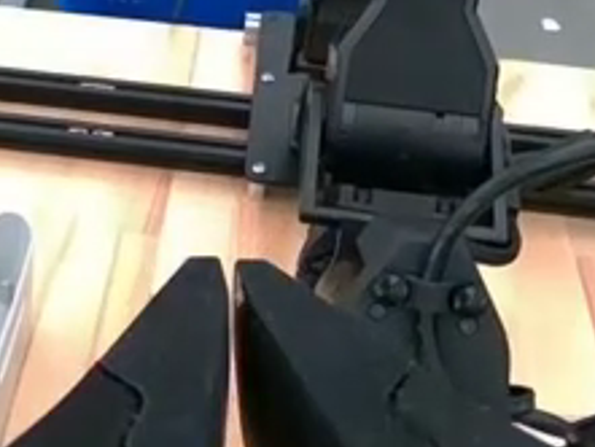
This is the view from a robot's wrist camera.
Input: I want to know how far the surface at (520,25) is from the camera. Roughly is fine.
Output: roughly 241cm
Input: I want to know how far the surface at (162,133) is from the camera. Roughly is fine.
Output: roughly 64cm
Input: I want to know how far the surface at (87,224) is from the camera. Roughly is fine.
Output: roughly 58cm
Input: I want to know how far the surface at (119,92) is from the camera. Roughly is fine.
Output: roughly 66cm
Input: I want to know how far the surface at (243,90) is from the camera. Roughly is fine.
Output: roughly 70cm
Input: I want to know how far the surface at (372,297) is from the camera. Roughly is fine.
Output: roughly 28cm
